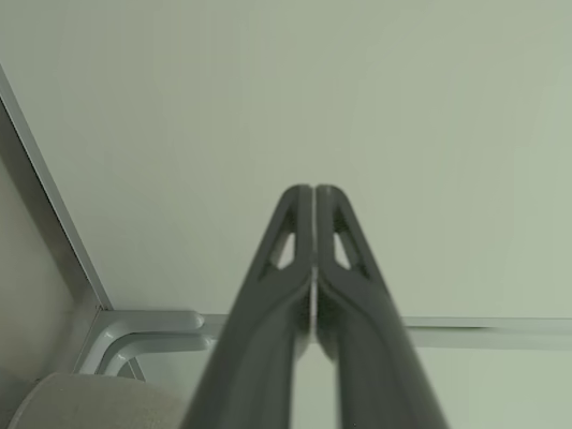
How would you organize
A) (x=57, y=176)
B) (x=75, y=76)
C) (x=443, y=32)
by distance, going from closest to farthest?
(x=443, y=32)
(x=75, y=76)
(x=57, y=176)

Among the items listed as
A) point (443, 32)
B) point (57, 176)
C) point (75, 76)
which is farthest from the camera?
point (57, 176)

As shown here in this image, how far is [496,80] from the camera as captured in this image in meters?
0.571

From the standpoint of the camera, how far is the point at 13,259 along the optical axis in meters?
0.778

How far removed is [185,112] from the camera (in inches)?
25.30

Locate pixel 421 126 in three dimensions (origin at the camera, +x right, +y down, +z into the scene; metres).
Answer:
(0.164, -0.108, 0.621)

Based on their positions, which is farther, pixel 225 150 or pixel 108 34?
pixel 225 150

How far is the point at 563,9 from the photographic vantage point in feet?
1.668

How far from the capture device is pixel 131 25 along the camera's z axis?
22.62 inches

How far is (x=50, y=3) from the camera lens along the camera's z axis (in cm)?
56.5

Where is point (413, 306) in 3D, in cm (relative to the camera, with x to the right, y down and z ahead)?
(20.3, 14.5, 83.7)

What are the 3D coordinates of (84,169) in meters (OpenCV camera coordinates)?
(-0.276, -0.062, 0.718)

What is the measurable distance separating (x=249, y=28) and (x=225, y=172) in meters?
0.205

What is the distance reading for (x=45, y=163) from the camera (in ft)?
2.351

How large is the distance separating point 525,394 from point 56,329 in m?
0.821

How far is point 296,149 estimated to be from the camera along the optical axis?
0.664m

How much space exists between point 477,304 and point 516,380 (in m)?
0.209

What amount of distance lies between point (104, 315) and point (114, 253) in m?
0.160

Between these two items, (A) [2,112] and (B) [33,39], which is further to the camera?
(A) [2,112]

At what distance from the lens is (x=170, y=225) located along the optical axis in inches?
30.35

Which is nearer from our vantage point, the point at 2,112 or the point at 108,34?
the point at 108,34

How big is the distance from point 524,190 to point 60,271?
742mm

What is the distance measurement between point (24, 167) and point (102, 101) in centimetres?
24.1
